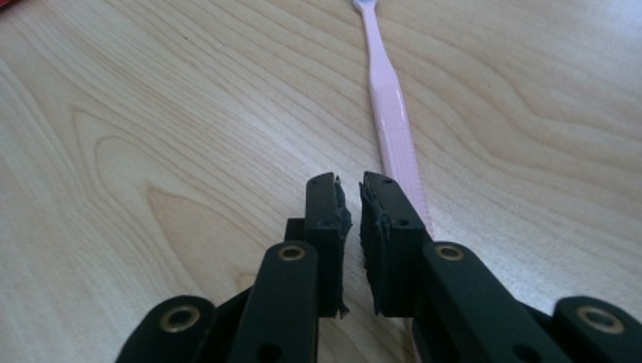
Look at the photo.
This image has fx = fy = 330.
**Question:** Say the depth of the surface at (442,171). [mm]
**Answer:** 124 millimeters

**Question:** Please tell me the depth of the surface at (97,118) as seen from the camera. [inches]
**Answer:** 6.4 inches

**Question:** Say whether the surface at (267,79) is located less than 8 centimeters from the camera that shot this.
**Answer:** No

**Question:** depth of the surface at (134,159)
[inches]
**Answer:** 5.8 inches

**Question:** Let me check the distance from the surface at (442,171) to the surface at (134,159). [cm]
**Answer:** 13.3 centimeters

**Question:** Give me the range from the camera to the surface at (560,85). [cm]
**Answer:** 13.1 centimeters

